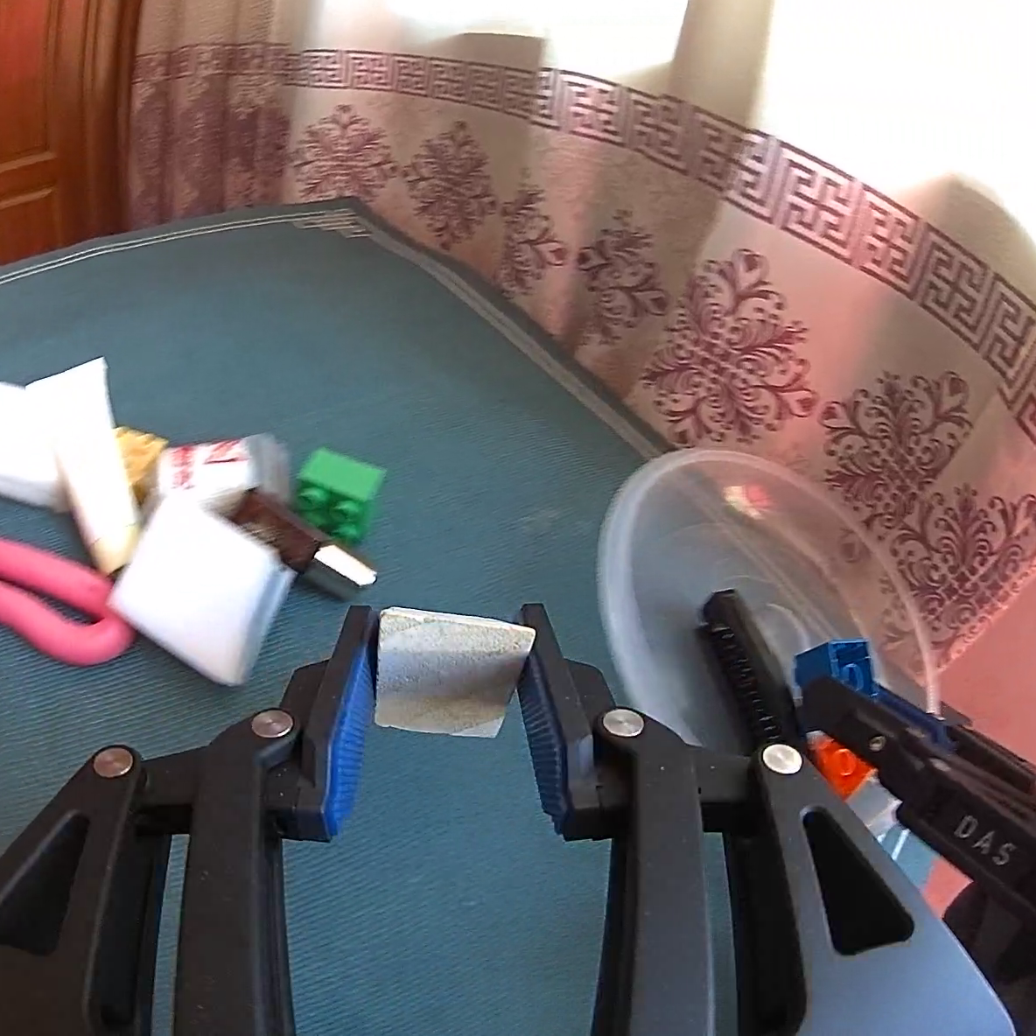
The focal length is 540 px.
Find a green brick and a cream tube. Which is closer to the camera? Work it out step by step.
Green brick: at (340, 490), depth ≈ 21.5 cm
Cream tube: at (95, 475), depth ≈ 19.1 cm
Depths: 19.1 < 21.5
Closer: cream tube
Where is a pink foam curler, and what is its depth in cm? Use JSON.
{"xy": [20, 593], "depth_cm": 16.1}
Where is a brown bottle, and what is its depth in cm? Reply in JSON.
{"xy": [311, 550], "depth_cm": 19.8}
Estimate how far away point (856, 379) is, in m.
0.256
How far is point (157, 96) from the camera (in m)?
0.548
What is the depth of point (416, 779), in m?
0.168
